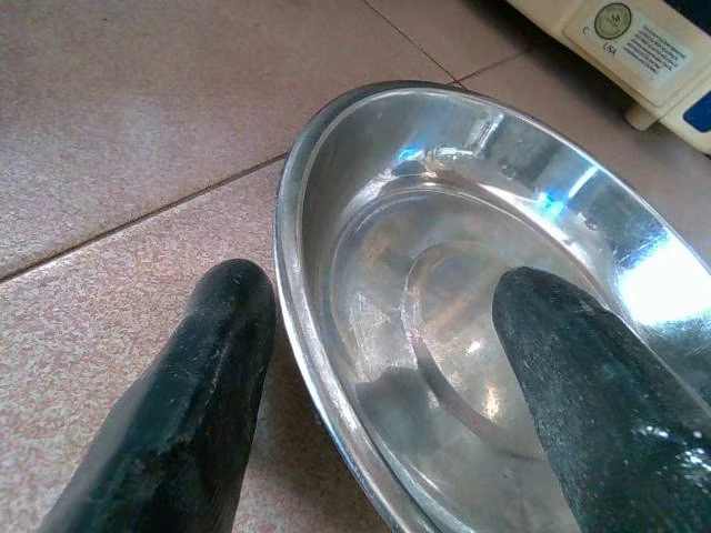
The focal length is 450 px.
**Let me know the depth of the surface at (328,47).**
19.7 centimetres

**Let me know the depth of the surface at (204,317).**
7.7 centimetres

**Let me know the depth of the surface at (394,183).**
17.3 centimetres

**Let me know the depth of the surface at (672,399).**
5.9 centimetres

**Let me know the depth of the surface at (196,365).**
6.5 centimetres

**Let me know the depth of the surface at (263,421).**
10.0 centimetres

